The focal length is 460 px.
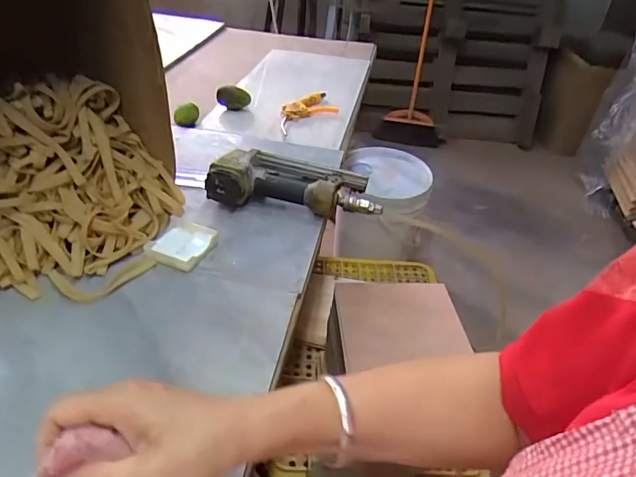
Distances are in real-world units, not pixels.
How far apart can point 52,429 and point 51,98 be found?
1.539 feet

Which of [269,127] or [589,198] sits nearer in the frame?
[269,127]

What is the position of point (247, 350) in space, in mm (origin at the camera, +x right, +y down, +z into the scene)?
(-78, 123, 507)

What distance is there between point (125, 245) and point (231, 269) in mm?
143

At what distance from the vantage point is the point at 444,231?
1.764 m

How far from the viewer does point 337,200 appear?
2.253ft

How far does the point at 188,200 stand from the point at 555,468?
618mm

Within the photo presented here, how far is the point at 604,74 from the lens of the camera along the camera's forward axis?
2426 millimetres

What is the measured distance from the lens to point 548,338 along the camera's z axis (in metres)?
0.304

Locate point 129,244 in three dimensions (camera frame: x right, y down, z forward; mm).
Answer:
(-246, 8, 603)

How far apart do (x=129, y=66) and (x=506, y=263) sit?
1436mm

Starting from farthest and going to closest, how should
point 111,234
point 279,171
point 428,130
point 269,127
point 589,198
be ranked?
point 428,130, point 589,198, point 269,127, point 279,171, point 111,234

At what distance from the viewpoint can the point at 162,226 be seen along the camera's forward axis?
2.189 ft

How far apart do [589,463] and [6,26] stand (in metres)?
0.741

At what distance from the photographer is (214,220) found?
0.680m

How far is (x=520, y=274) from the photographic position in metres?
1.593

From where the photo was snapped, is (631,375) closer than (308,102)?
Yes

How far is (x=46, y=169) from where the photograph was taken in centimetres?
58.9

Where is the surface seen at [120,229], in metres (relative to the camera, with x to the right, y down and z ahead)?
(-0.253, -0.011, 0.592)

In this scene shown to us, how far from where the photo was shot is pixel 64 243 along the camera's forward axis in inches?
22.68

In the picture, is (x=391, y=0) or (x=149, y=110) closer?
(x=149, y=110)

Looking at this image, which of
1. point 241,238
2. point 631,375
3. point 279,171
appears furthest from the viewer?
point 279,171

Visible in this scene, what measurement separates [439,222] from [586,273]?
54.0cm
